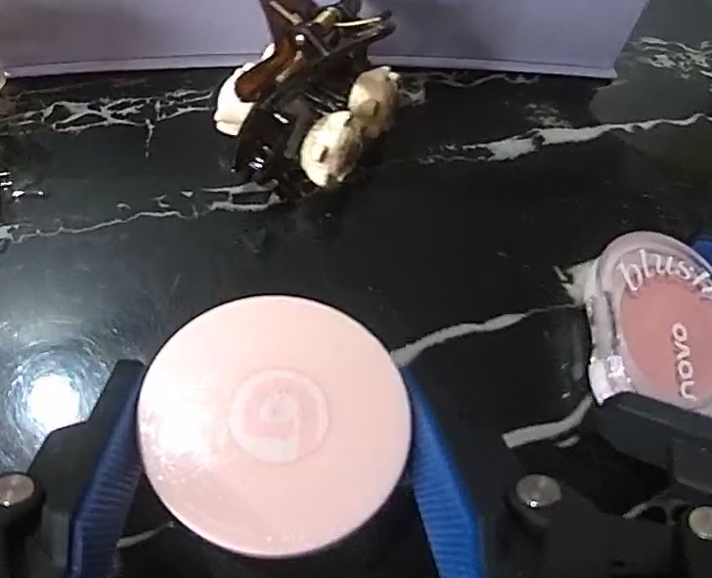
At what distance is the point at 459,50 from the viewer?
185 mm

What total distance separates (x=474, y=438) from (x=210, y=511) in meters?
0.046

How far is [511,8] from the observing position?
17.2cm

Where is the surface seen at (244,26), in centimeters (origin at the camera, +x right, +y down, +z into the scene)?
(-3.2, -7.7, 16.3)

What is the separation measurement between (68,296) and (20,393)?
0.027 m

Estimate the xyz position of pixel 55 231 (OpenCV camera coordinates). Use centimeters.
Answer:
(-7.8, -1.4, 14.2)

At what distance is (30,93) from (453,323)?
0.143m

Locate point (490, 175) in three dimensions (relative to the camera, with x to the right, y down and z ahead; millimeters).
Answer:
(41, -33, 174)

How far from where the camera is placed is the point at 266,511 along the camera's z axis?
0.317 ft

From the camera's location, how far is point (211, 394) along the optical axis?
10.5cm

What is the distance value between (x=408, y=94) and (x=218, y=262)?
0.084m

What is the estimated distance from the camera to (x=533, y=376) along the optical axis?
14.8cm

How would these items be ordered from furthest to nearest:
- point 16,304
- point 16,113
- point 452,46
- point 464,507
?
point 452,46 → point 16,113 → point 16,304 → point 464,507

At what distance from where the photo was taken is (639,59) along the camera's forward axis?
0.218 meters

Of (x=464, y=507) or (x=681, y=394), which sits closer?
(x=464, y=507)

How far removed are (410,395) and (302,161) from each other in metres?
0.067

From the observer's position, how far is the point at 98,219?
0.479ft

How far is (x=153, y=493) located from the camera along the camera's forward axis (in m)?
0.120

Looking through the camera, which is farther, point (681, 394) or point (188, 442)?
point (681, 394)

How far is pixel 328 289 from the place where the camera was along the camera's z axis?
0.489 ft

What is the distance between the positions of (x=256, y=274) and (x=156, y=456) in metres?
0.060

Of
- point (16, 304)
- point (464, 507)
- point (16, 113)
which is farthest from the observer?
point (16, 113)

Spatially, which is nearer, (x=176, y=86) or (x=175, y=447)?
(x=175, y=447)
